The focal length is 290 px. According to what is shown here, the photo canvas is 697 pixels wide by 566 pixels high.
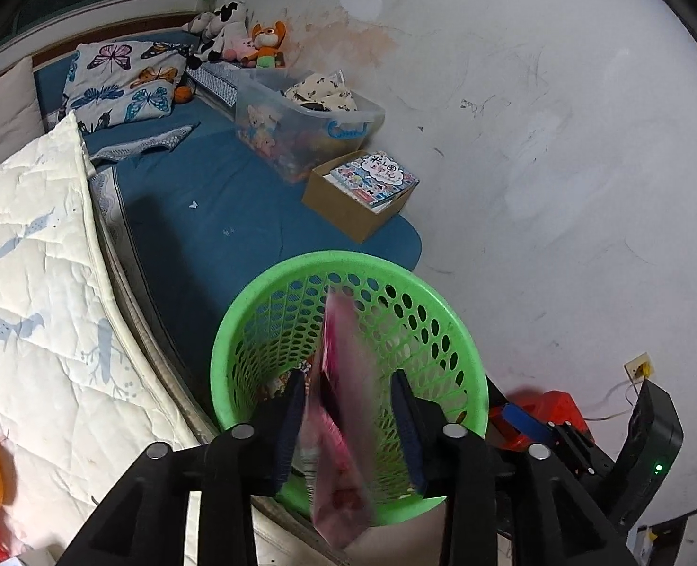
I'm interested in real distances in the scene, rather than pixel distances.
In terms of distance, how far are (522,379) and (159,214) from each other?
1200 millimetres

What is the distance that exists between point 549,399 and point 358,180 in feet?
2.623

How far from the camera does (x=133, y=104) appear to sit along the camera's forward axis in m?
0.769

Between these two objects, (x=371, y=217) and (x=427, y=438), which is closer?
(x=427, y=438)

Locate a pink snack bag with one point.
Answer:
(341, 478)

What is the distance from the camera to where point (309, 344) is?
42.8 cm

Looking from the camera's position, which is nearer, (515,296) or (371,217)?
(371,217)

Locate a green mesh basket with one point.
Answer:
(341, 258)

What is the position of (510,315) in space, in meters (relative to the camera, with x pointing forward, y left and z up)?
(0.795, -0.498, -0.093)

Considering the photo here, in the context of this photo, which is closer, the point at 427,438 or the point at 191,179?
the point at 427,438

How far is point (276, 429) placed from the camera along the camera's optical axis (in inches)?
3.13

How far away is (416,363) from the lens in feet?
1.202

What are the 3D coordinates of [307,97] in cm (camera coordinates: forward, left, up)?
(70.0, 11.4, 52.8)

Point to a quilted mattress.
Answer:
(39, 313)

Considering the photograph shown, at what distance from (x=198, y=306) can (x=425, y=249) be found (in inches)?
27.28

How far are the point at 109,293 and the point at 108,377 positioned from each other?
6.8 cm

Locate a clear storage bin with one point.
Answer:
[299,124]

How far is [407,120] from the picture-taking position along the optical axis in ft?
2.498

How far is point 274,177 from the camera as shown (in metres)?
0.795

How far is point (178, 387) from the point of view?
0.161 meters

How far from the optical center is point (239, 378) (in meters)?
0.252
